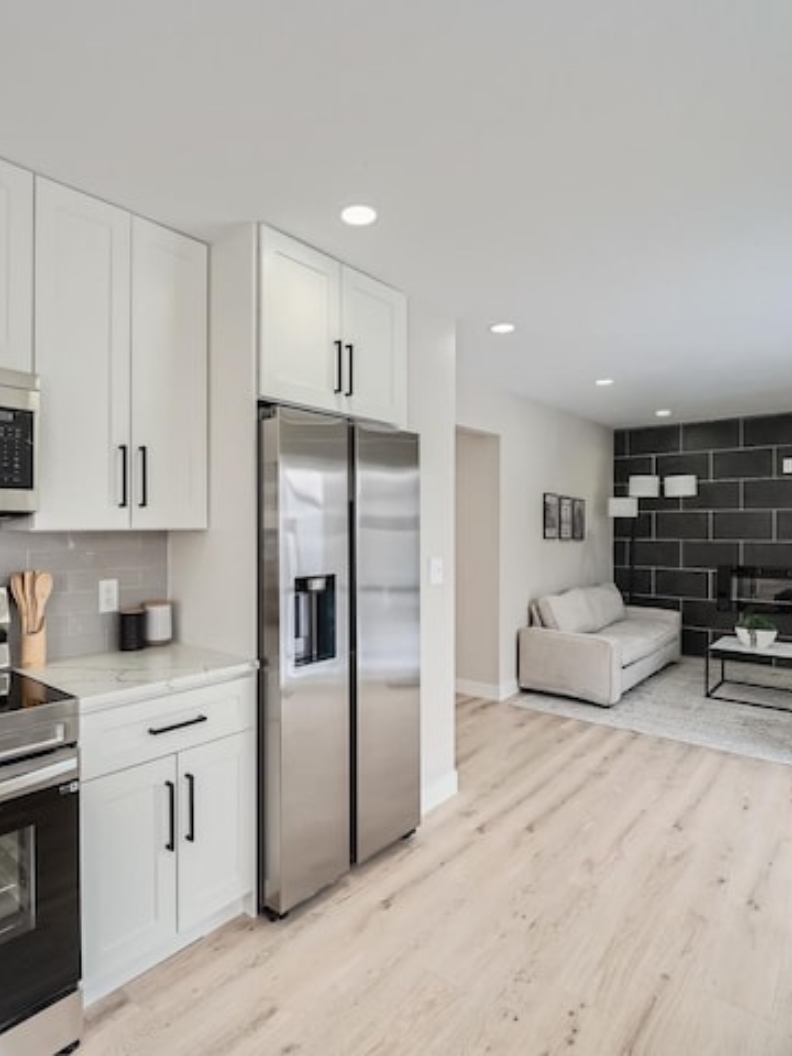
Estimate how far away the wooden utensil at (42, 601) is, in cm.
224.8
